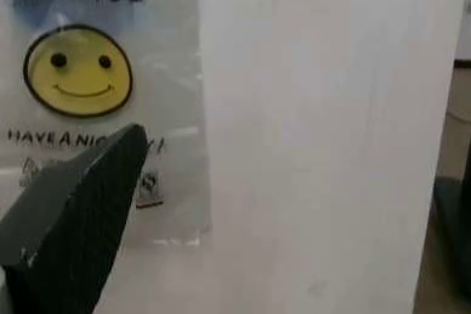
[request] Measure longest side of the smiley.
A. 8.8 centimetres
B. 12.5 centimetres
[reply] B. 12.5 centimetres
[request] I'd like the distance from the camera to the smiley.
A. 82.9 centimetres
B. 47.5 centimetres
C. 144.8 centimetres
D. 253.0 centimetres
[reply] B. 47.5 centimetres
